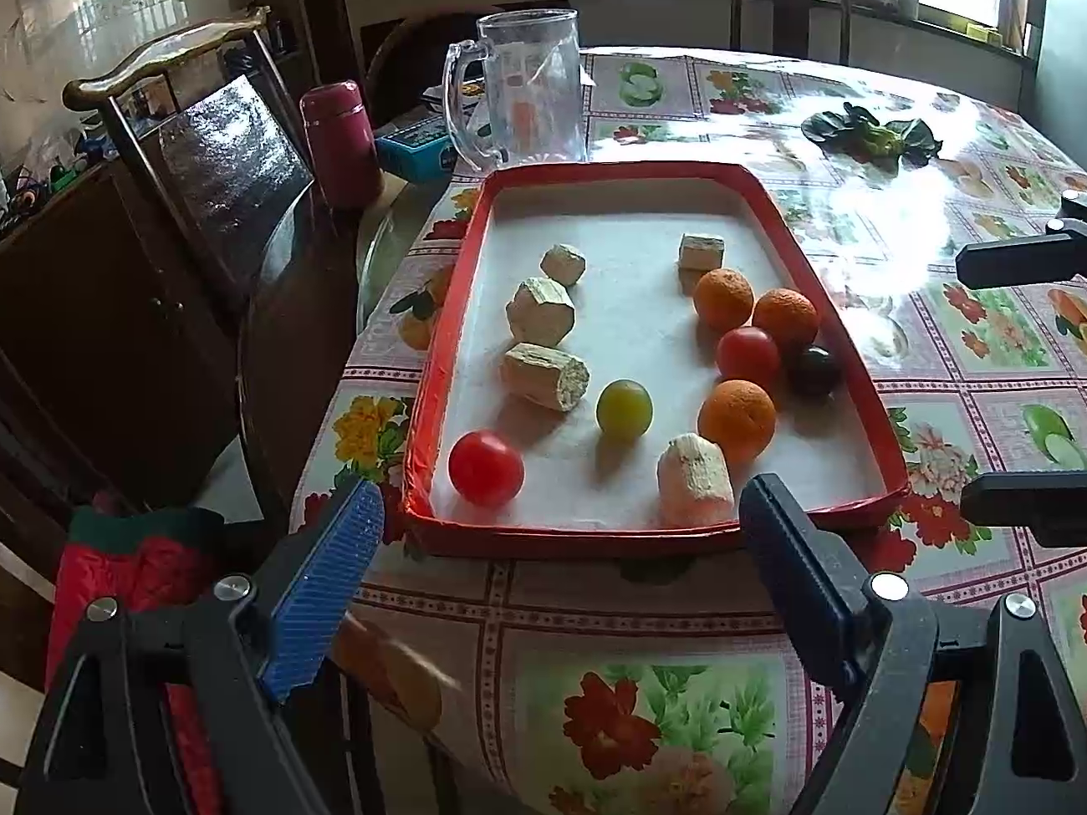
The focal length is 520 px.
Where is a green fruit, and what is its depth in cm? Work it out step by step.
Location: (624, 410)
Opposite edges: (624, 379), (624, 440)
Span in the image = 440 - 379 = 61 px
Actual span ≈ 2.6 cm
Depth = focal length · actual span / span in the image = 520 · 2.6 / 61 = 22.2 cm
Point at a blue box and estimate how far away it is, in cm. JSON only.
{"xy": [419, 148], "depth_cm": 44.4}
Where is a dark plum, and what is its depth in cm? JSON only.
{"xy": [816, 369], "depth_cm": 23.0}
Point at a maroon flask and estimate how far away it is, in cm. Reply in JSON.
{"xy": [341, 144], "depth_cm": 46.2}
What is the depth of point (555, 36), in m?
0.348
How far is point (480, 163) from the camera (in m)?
0.389
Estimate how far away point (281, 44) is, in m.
1.227
